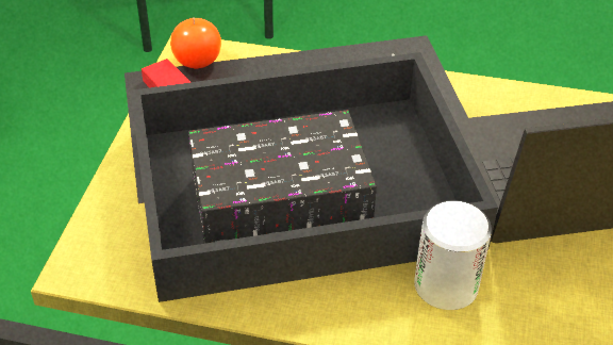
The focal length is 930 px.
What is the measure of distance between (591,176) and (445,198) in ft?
0.644

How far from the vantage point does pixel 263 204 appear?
106.9cm

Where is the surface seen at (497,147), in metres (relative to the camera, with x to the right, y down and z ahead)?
(0.253, -0.033, 1.247)

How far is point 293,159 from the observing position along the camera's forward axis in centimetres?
111.8

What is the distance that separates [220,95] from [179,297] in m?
0.307

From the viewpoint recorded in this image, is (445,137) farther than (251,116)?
No

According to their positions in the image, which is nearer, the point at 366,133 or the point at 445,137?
the point at 445,137

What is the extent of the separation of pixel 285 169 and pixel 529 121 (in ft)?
1.248

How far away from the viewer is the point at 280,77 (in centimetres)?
125.2

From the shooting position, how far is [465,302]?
1.062 m

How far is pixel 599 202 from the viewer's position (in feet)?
3.635

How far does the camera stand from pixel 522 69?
2.806 metres

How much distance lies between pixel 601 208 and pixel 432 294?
0.777 ft

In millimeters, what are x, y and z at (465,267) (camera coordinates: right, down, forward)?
(172, 103, 1014)

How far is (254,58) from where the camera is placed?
1.402 m

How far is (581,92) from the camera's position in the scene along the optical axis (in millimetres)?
1350

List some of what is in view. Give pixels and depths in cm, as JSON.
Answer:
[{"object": "can", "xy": [451, 255], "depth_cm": 99.9}, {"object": "laptop", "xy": [609, 165], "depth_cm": 105.1}, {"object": "box", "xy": [280, 176], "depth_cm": 109.7}]
